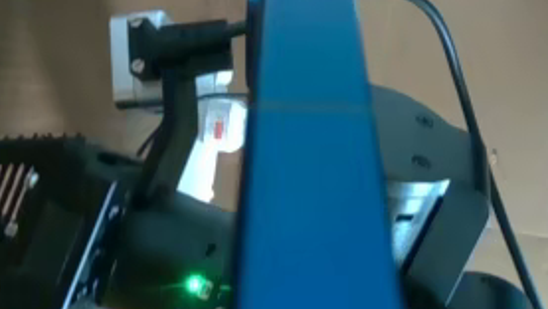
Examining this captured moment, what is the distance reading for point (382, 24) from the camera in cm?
99.7

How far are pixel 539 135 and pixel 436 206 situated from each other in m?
0.817

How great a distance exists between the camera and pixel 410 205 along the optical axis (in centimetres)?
19.7

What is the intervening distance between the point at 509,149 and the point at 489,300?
0.748 m

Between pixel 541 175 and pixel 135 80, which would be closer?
pixel 135 80

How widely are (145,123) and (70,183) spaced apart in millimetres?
305

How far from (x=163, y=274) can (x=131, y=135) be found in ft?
0.950

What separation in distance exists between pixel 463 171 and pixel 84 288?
14.2 centimetres

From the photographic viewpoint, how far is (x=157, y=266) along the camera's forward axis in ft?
0.811

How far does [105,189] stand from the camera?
9.17 inches

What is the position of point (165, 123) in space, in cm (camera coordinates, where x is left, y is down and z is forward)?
(4.5, -1.3, 26.6)

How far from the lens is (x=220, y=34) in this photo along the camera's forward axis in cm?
27.7

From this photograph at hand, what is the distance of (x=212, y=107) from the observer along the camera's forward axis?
2.003ft

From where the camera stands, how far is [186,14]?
0.599 m

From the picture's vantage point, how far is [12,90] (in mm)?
351

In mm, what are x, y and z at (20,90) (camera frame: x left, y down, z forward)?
(141, -36, 359)

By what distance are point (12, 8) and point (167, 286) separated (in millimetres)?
184

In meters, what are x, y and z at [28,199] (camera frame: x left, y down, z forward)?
(0.098, 0.018, 0.260)

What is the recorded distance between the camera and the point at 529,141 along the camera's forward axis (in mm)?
947
